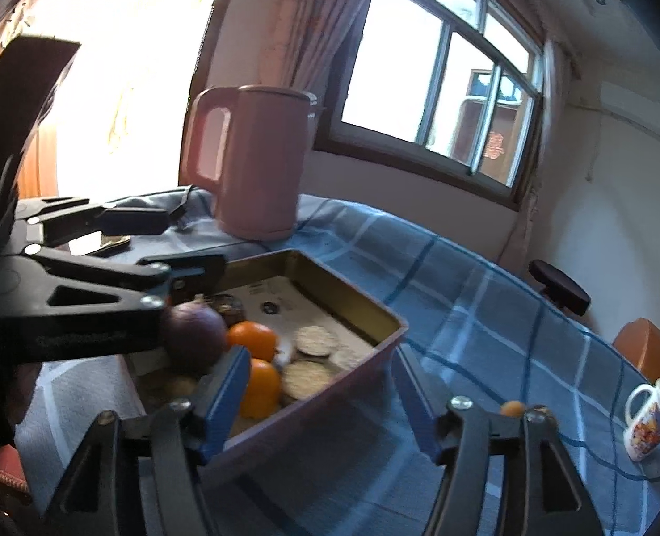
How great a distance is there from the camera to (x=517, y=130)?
1.671 meters

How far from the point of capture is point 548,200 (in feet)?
6.006

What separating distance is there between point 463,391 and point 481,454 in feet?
0.648

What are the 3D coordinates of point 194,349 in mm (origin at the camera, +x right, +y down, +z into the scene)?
(-87, 52, 155)

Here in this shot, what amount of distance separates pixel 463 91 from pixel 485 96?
23.9cm

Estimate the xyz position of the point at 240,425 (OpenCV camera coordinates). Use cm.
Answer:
(-5.7, 10.1, 14.8)

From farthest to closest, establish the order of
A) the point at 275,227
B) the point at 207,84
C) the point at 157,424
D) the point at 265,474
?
the point at 207,84
the point at 275,227
the point at 265,474
the point at 157,424

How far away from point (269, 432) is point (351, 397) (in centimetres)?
9.3

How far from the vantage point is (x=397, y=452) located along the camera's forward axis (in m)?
0.155

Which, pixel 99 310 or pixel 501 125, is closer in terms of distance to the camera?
pixel 99 310

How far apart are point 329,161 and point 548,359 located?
111.3cm

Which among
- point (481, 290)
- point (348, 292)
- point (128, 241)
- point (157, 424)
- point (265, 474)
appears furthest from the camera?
point (481, 290)

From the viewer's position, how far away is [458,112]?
139.0 cm

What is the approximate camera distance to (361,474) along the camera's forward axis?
0.449 feet

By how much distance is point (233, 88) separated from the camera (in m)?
0.314

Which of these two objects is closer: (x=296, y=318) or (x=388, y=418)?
(x=388, y=418)

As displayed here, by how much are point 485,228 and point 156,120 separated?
219.7 centimetres

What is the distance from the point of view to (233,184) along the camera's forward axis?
36.8 cm

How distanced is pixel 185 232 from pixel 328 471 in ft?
1.177

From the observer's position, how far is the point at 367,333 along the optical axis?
252mm

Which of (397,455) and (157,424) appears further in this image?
(397,455)

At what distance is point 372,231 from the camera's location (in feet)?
1.410

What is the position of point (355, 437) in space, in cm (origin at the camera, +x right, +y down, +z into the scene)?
(1.9, 11.7, 16.3)
